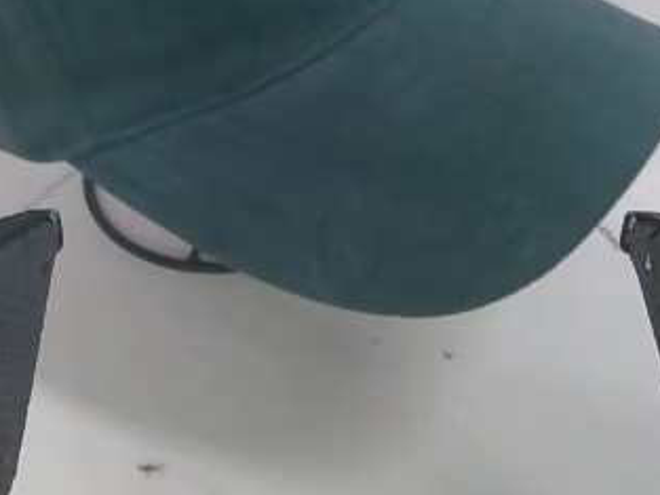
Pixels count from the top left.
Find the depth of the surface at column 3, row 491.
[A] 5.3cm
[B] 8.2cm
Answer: B
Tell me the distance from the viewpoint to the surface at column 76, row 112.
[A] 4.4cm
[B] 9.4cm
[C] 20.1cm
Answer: C
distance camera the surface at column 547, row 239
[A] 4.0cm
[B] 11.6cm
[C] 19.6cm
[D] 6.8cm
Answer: C
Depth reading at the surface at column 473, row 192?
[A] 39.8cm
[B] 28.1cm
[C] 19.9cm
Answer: C
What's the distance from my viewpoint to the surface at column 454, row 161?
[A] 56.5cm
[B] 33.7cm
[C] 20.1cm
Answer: C
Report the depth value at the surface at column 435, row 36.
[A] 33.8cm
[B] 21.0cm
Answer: B
